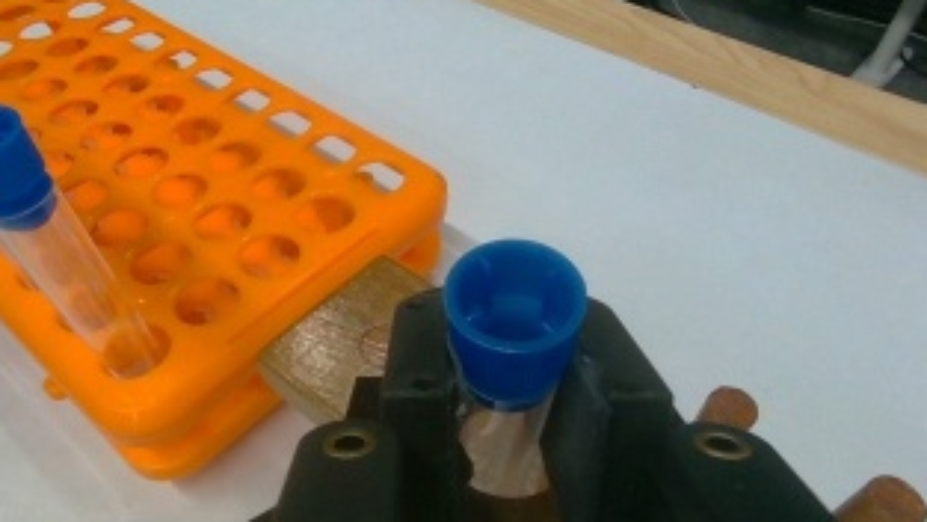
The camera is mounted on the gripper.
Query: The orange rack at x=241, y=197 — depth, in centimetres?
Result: 20.2cm.
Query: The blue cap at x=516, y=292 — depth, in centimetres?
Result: 8.3cm.
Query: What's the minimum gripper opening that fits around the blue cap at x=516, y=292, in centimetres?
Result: 1.6cm.
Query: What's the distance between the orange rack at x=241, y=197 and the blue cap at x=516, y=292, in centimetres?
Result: 14.2cm.
